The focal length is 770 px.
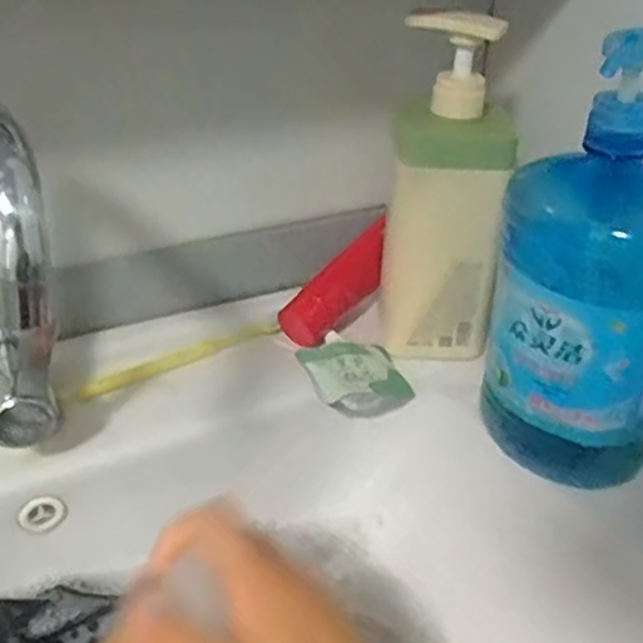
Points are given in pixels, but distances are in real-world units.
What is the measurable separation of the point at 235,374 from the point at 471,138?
24.0cm

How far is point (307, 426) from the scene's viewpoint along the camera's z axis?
580mm

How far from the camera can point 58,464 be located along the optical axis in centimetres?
49.0

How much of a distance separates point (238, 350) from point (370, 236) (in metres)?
0.136

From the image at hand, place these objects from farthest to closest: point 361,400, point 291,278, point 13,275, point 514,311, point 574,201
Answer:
point 291,278 > point 361,400 > point 514,311 > point 574,201 > point 13,275

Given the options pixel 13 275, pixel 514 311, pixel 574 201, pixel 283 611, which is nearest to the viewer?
pixel 13 275

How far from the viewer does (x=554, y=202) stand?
0.419 meters

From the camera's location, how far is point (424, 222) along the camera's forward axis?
1.753 ft

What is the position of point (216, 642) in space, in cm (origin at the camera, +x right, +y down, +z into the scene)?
(-4.4, 13.4, 32.6)

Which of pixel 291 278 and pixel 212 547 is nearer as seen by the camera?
pixel 212 547

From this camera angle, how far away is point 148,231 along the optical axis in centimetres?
55.7

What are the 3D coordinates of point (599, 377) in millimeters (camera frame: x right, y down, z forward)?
(156, 32, 430)

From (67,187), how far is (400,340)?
0.864ft

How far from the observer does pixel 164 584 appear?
33.6cm

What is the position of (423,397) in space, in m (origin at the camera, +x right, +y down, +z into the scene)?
(0.074, 0.056, 0.560)

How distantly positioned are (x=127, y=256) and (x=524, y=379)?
29.9cm

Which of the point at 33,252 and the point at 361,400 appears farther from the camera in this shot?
the point at 361,400

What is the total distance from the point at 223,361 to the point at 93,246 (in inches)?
4.93

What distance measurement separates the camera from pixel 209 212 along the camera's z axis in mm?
585

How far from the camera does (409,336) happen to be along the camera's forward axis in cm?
58.2

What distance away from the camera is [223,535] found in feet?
1.139

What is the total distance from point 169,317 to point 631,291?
33.7cm

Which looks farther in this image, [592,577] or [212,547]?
[592,577]
